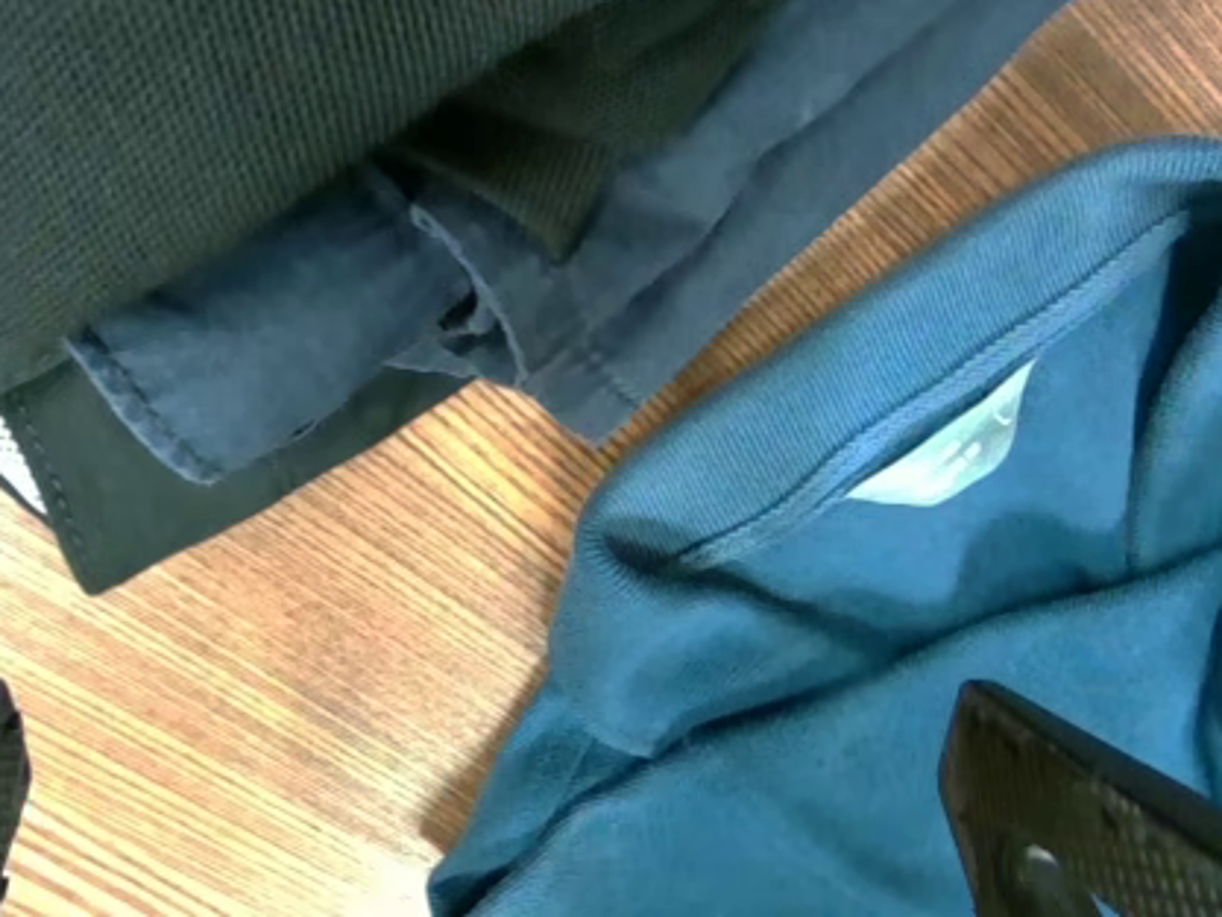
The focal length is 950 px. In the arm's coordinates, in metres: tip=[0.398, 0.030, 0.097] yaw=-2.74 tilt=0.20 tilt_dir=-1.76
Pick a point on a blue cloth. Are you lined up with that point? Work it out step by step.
Blue cloth: pixel (1170, 575)
Spot straight below the gripper: (427, 404)
Offset right in the image ~ 0.166 m
Offset up in the image ~ -0.039 m
Image right, in the arm's axes = (cos(yaw), sin(yaw)) = (cos(-2.74), sin(-2.74)) = (-0.920, -0.391)
Image up, in the arm's axes = (-sin(yaw), cos(yaw)) = (0.391, -0.920)
Move = offset right * image right + offset up * image up = 0.166 * (-0.920, -0.391) + (-0.039) * (0.391, -0.920) = (-0.168, -0.029) m
New position = tip + move = (0.398, 0.030) + (-0.168, -0.029) = (0.230, 0.001) m
Length of the move = sqrt((-0.168)**2 + (-0.029)**2) = 0.170 m
Lined up (within 0.02 m)? 0.170 >= 0.02, so no
